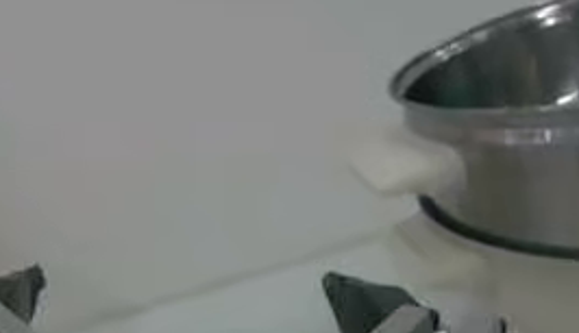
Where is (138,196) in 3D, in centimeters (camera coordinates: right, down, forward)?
(-16.5, 3.3, 76.8)

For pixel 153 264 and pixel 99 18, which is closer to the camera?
pixel 99 18

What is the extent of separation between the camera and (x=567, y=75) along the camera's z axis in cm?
54.1

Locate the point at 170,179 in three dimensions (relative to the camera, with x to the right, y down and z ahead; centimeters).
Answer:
(-12.9, 1.4, 76.6)

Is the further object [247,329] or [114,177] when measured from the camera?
[114,177]

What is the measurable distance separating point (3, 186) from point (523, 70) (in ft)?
1.73

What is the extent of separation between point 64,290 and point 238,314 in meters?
0.21

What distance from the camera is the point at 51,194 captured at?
757 millimetres

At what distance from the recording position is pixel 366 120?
2.523 ft

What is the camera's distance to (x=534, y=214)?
349 millimetres

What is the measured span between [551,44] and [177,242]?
429 mm

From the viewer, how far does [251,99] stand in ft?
2.46

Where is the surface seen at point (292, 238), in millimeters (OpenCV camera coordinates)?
(0, 76, 797)

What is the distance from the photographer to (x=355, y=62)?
0.75 m

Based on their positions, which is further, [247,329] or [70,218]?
[70,218]

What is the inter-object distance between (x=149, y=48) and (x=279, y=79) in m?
0.14

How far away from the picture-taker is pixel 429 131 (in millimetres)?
382

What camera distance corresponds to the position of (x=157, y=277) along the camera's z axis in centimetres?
79.7

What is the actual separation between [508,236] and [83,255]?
0.53 meters

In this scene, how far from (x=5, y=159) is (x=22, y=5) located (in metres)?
0.17

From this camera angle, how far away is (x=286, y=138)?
76.5cm
